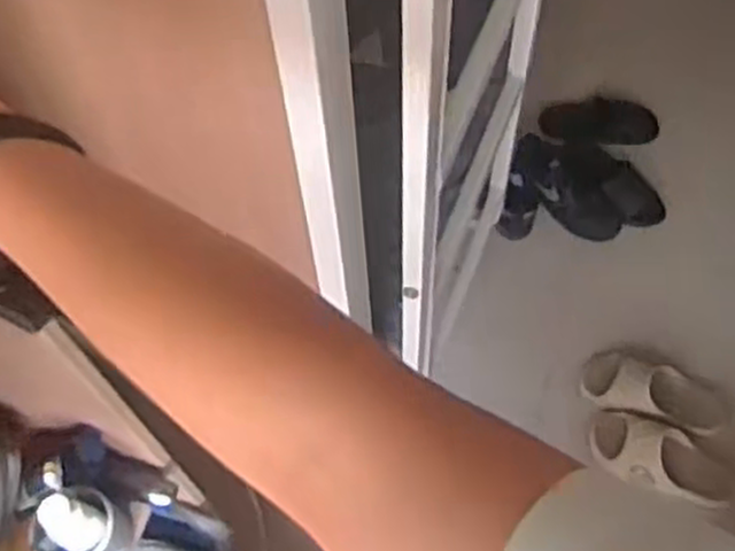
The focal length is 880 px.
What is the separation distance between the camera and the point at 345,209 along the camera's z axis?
2.533 feet

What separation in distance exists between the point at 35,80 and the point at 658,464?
4.262ft

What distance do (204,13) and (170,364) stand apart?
0.330m

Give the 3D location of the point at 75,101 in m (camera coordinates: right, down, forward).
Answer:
(-0.248, -0.150, 0.769)

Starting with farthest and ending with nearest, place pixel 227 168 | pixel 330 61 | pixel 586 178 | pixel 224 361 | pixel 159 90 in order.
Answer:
1. pixel 586 178
2. pixel 227 168
3. pixel 159 90
4. pixel 330 61
5. pixel 224 361

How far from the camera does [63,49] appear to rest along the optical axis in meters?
0.705

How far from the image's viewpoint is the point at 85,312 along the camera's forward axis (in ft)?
1.157

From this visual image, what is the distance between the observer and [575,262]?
2011 mm

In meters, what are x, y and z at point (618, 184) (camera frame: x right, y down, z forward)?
(0.581, -0.211, 1.977)

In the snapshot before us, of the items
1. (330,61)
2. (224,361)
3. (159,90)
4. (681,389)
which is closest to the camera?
(224,361)

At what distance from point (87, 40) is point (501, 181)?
2.547 ft

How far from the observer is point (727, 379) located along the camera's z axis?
2364 mm

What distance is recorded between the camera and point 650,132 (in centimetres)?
199.5

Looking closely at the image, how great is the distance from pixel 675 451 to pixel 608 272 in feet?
1.671

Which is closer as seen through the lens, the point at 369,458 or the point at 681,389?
the point at 369,458

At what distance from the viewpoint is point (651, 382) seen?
1.699m

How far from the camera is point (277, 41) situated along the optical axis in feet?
1.884

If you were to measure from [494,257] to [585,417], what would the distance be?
444 mm

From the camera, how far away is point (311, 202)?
747 mm

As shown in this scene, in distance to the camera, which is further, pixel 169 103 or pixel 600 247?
pixel 600 247

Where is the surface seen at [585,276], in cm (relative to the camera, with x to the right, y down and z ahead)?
(50.9, 0.1, 201.6)

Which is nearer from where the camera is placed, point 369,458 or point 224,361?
point 369,458

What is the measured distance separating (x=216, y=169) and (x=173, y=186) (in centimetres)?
6.5
